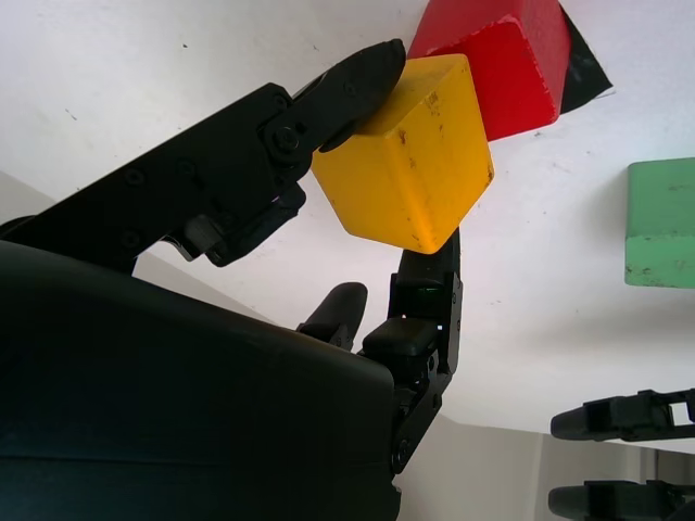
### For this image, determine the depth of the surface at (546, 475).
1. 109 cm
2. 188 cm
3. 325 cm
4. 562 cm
2.

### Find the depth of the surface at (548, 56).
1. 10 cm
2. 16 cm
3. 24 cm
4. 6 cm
2.

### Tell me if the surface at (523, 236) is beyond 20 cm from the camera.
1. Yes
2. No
1.

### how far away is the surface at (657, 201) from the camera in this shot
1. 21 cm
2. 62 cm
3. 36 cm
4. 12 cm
1.

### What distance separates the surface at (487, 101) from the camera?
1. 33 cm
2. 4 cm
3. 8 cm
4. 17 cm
4.

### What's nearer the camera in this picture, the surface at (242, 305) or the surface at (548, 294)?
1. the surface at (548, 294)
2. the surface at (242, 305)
1.

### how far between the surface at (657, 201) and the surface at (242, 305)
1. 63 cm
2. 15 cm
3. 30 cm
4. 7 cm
1.

